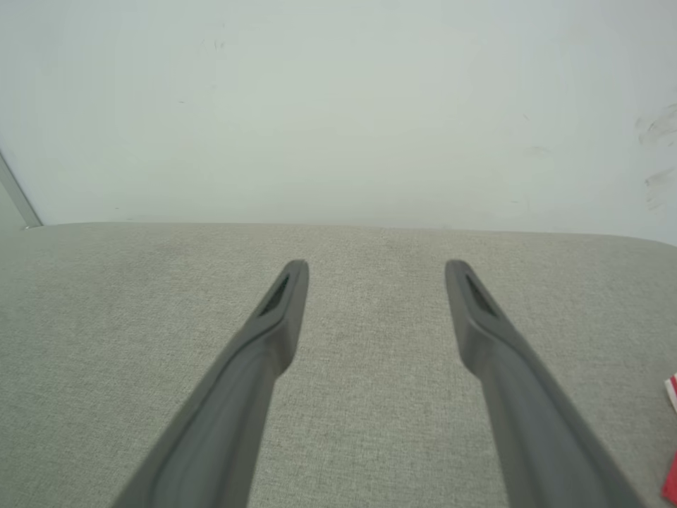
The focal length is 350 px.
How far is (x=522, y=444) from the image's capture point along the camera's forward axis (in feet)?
0.189

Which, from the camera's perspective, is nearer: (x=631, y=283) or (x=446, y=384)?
(x=446, y=384)

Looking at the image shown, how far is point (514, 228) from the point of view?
0.647 m

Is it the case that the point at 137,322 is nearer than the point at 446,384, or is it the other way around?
the point at 446,384

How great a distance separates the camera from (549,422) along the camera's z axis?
0.188ft

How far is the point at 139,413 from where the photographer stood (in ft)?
0.871

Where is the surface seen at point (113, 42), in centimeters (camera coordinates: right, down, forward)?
(-42.7, -40.2, 67.6)

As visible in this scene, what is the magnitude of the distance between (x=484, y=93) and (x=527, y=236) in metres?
0.258

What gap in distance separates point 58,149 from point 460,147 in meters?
0.908

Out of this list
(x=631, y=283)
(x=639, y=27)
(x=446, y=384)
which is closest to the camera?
(x=446, y=384)

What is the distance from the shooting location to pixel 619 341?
271mm

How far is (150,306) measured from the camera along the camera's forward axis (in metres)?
0.374

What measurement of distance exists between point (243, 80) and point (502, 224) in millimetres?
556

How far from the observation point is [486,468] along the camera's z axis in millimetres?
204

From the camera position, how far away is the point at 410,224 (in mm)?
699

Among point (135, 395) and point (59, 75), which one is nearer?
point (135, 395)

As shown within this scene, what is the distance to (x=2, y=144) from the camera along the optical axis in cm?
89.5

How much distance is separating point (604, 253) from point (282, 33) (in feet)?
1.957

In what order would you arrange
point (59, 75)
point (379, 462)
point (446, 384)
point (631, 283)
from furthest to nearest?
point (59, 75) > point (631, 283) > point (446, 384) > point (379, 462)

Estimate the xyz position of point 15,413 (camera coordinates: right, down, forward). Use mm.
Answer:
(-249, 123, 278)

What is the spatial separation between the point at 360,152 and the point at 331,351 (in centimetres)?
45.3

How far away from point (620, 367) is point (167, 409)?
0.349 meters

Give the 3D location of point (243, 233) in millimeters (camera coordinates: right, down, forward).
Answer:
(-139, -31, 527)
